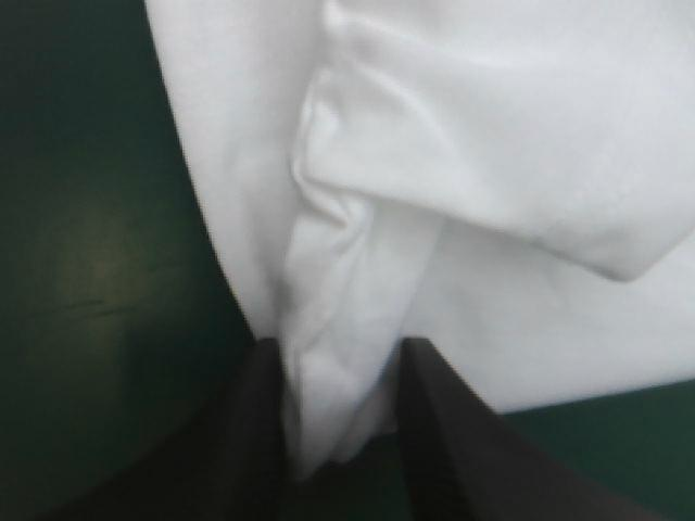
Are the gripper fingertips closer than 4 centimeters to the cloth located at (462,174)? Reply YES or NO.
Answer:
NO
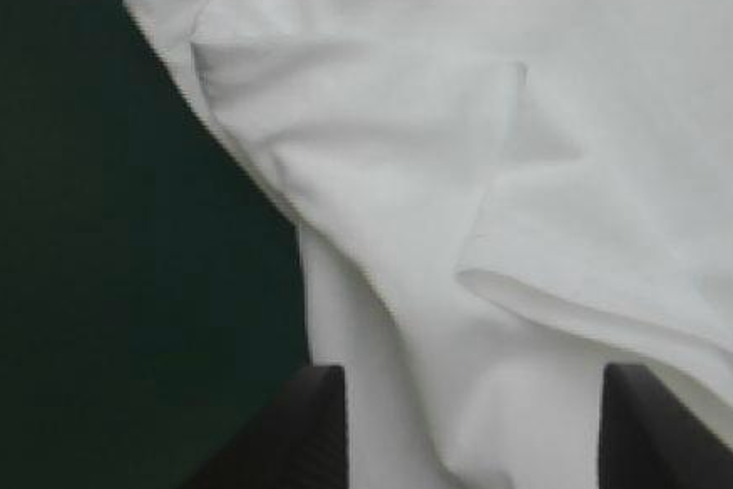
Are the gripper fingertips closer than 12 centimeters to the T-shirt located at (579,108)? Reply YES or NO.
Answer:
NO
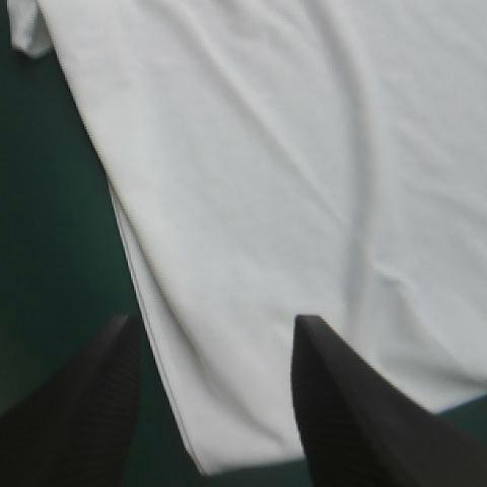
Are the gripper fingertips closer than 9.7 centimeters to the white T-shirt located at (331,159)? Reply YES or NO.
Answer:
NO
